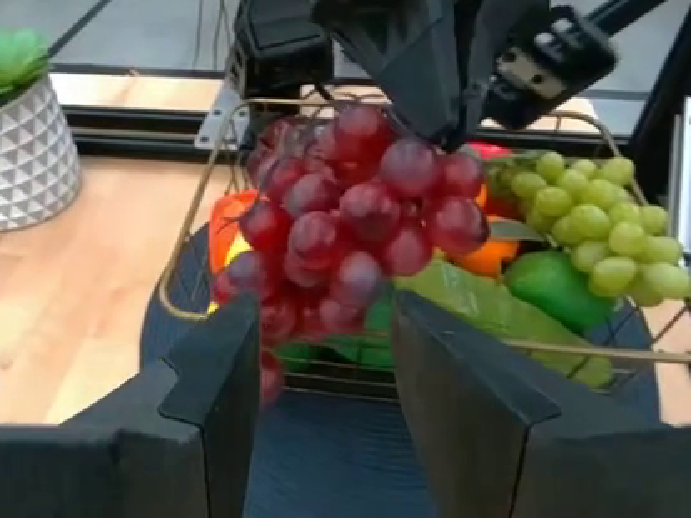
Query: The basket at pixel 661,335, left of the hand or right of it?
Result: right
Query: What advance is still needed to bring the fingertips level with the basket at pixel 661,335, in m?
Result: 0.248 metres
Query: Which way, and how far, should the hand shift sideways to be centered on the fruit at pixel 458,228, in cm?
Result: 4.7 centimetres to the right
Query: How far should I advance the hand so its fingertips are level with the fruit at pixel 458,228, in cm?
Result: 6.0 centimetres
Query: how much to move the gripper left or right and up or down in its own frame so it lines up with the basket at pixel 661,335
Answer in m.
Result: 0.277 metres to the right, then 0.157 metres down
